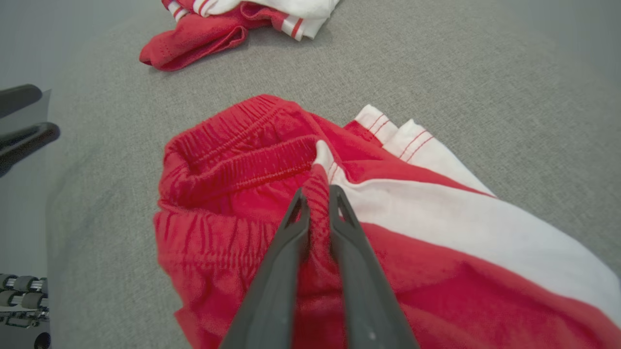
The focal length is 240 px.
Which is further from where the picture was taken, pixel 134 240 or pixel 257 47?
pixel 257 47

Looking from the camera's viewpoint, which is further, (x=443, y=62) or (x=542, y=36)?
(x=542, y=36)

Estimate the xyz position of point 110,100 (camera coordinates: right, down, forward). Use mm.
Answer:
(-174, -64, 202)

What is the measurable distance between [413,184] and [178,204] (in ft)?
0.364

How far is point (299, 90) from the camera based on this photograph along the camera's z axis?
0.180 m

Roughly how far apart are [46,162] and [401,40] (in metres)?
0.316

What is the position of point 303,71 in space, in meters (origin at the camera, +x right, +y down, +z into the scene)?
(-0.005, -0.082, 0.189)

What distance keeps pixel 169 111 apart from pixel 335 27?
15.9cm

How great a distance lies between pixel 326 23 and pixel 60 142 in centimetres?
25.4

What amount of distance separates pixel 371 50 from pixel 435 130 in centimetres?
8.9

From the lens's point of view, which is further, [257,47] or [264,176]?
[257,47]

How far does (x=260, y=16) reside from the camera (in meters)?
0.187

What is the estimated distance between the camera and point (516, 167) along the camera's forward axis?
0.466ft

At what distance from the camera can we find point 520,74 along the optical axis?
179mm

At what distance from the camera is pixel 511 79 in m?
0.177

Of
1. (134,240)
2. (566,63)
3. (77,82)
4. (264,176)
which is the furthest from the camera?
(77,82)

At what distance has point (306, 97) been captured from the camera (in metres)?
0.176

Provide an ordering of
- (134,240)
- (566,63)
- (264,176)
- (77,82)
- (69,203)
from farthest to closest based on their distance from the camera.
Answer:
(77,82)
(566,63)
(69,203)
(134,240)
(264,176)

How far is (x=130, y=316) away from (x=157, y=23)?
0.899ft

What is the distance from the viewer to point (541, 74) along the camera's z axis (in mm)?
180

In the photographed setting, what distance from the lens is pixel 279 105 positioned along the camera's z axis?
12.9cm

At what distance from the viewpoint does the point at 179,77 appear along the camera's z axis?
7.89 inches

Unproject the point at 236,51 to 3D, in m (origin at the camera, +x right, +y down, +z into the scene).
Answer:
(-0.064, -0.108, 0.208)
